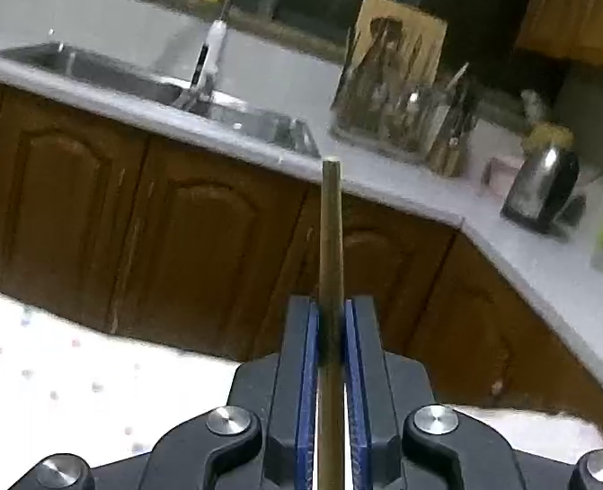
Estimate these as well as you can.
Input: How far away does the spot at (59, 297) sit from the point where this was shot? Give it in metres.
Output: 1.25
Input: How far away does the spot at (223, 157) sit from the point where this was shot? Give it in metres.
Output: 1.17
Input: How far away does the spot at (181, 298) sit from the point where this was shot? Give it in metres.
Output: 1.28
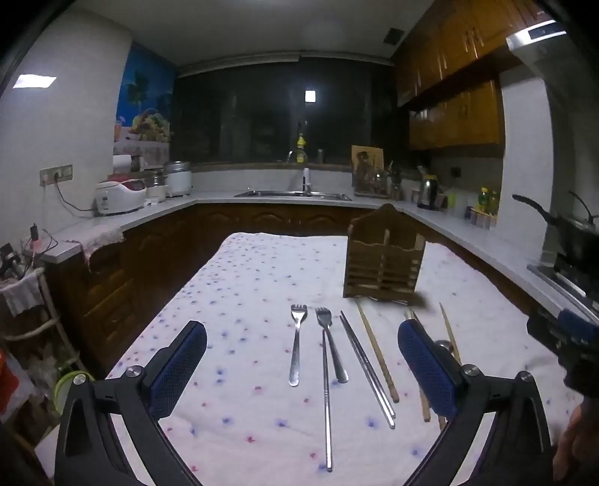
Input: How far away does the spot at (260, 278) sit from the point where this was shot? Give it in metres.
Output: 0.52
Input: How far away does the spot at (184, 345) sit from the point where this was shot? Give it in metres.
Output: 0.08
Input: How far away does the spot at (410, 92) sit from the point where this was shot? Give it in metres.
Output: 1.40
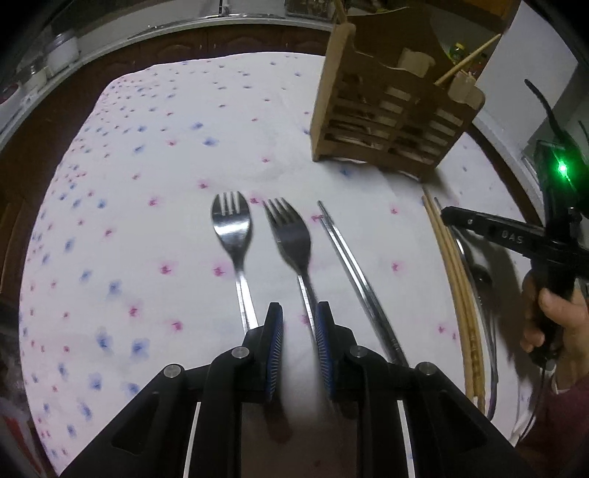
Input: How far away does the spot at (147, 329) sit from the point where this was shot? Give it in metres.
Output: 0.12
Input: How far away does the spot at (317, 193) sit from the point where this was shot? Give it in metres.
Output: 0.20
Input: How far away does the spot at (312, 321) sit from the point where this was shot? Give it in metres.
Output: 0.15
